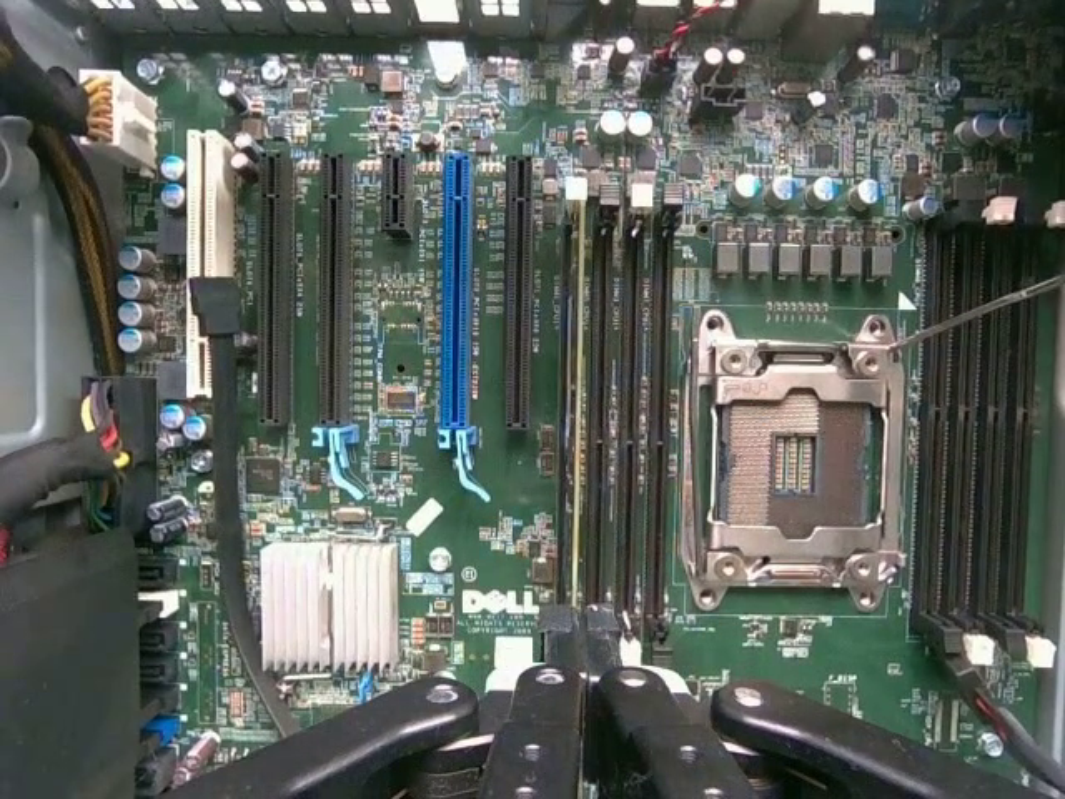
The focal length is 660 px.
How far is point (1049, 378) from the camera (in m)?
0.23
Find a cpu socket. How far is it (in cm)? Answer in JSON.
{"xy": [792, 423], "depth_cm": 22.3}
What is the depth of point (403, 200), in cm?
21.3
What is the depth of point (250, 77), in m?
0.22
